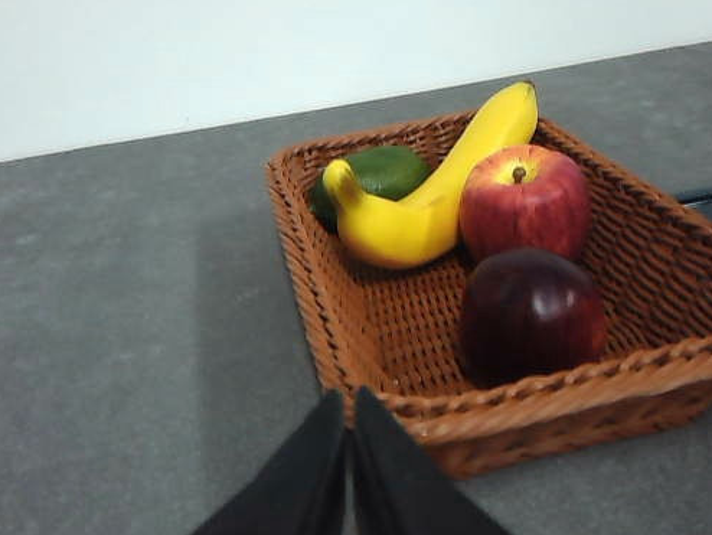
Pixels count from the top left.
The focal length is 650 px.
Checking: how far is pixel (604, 410) from my camera right now in cm? Round it. Digits only.
25
Pixel (114, 33) is how far from the camera in cm? Round it. Digits only.
65
Tell me how much more distant pixel (152, 95) is than pixel (693, 237). Use cm. Round it. Digits only.
38
Could you estimate how far pixel (100, 312) is from the camera in cm? Round it. Digits only.
41
How far off is pixel (100, 312) from pixel (604, 410) in cm? Round it. Digits only.
30
Tell me how far into the scene pixel (199, 359) sits, measured from the camera. Use cm. Round it. Digits only.
36
From the camera, how far is pixel (124, 130) in cm? Round it. Digits only.
70
